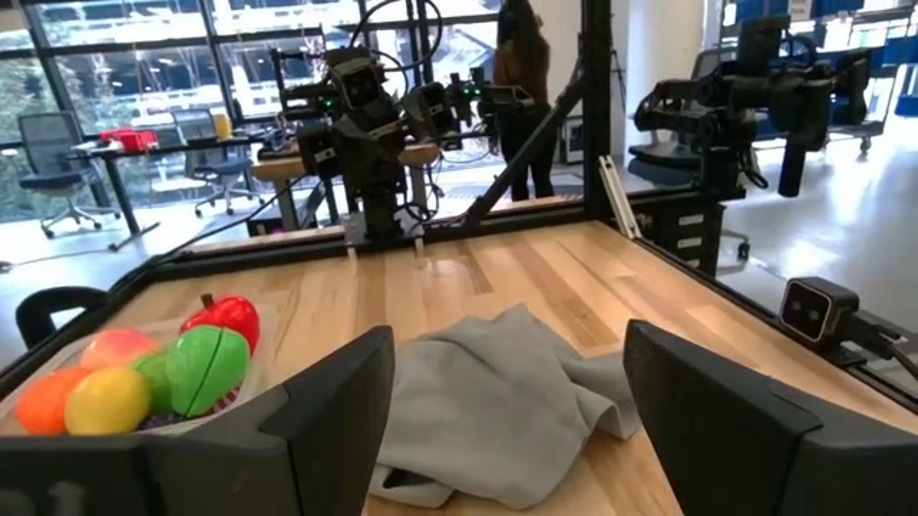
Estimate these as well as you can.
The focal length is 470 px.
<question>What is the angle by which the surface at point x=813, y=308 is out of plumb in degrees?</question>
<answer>8</answer>
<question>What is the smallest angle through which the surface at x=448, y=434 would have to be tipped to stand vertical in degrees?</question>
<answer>68</answer>
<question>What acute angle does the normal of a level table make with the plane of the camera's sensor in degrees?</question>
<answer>22</answer>
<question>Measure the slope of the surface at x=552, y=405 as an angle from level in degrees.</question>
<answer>35</answer>
